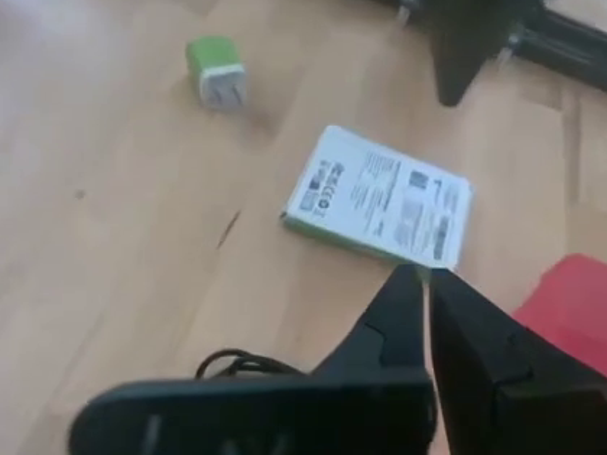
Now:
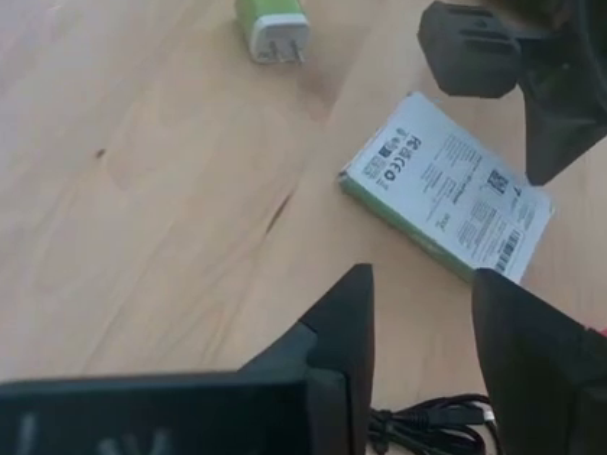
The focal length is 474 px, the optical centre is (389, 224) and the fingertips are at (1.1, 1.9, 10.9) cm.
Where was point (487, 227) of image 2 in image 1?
[419, 222]
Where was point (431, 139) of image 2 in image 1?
[352, 161]
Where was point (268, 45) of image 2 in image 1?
[212, 92]
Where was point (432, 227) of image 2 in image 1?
[370, 236]
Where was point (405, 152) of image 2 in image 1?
[331, 179]
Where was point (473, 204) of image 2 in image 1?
[401, 206]
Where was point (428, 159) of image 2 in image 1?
[353, 179]
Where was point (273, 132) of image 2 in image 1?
[222, 164]
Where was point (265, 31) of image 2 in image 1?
[208, 81]
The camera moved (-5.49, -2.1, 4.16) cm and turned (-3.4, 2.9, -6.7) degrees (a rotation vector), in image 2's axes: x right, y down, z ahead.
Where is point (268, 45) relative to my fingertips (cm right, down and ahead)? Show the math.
In image 1: (212, 92)
Lens distortion: small
Without the rotation = (212, 92) rotated by (3.4, -2.9, 6.7) degrees = (199, 36)
Shift in x = 199 - 268 = -69 px
Pixels from centre = 199 - 389 = -190 px
Depth = (focal length * move right - pixels from centre * move ahead) / shift = (474 * (-5.49) - (-190) * 4.16) / (-69) = (-2602.26 - (-790.4)) / (-69) = -1811.86 / (-69) = 26.3 cm
Right of the camera: about -6.8 cm
Down from the camera: about -10.0 cm
From the fingertips = (right, down, depth) - fingertips = (-6.8, -10.0, 26.3) - (1.1, 1.9, 10.9) = (-7.9, -11.9, 15.4) cm
Between the fingers? no
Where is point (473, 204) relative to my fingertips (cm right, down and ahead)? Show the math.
In image 1: (401, 206)
Lens distortion: small
Without the rotation = (401, 206) rotated by (3.4, -2.9, 6.7) degrees = (381, 178)
Shift in x = 381 - 473 = -92 px
Pixels from centre = 381 - 389 = -8 px
Depth = (focal length * move right - pixels from centre * move ahead) / shift = (474 * (-5.49) - (-8) * 4.16) / (-92) = (-2602.26 - (-33.28)) / (-92) = -2568.98 / (-92) = 27.9 cm
Right of the camera = (x - centre x) * depth / focal length = (473 - 389) * 27.9 / 474 = 4.9 cm
Down from the camera = (y - centre y) * depth / focal length = (204 - 224) * 27.9 / 474 = -1.2 cm
From the fingertips = (right, down, depth) - fingertips = (4.9, -1.2, 27.9) - (1.1, 1.9, 10.9) = (3.8, -3.1, 17.0) cm
Between the fingers? no
